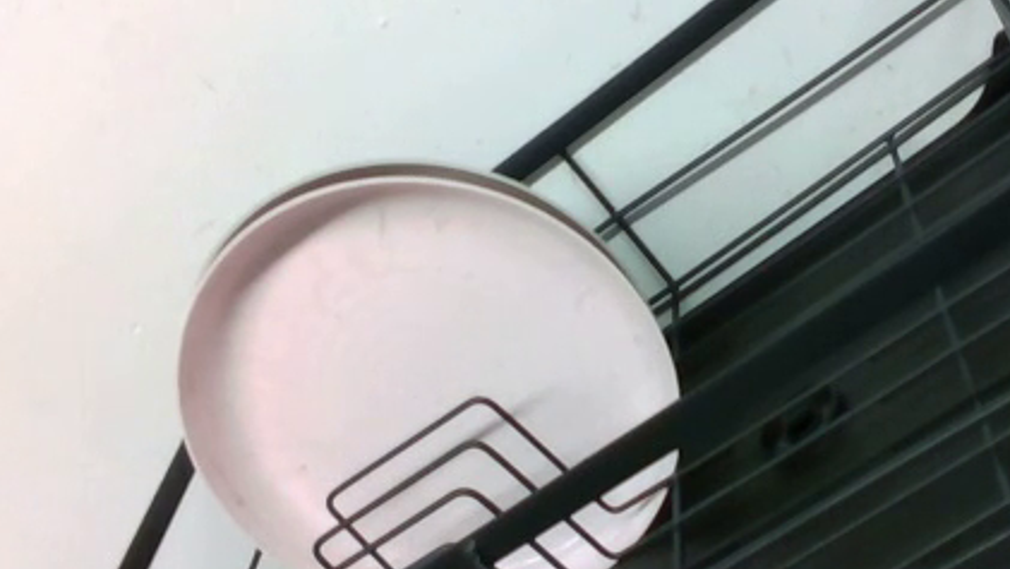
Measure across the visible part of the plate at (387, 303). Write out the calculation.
Actual size ≈ 18.4 cm
Edges: (204, 474), (585, 228)
Size in the image = √((585 − 204)² + (474 − 228)²) = 454 px
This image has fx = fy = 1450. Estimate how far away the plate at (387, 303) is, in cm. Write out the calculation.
Depth = focal length × actual size ÷ size in the image = 1450 × 18.4 ÷ 454 = 58.8 cm
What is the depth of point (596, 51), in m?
0.664
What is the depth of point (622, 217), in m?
0.726
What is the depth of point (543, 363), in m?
0.572
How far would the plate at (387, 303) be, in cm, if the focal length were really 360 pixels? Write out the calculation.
Depth = focal length × actual size ÷ size in the image = 360 × 18.4 ÷ 454 = 14.6 cm
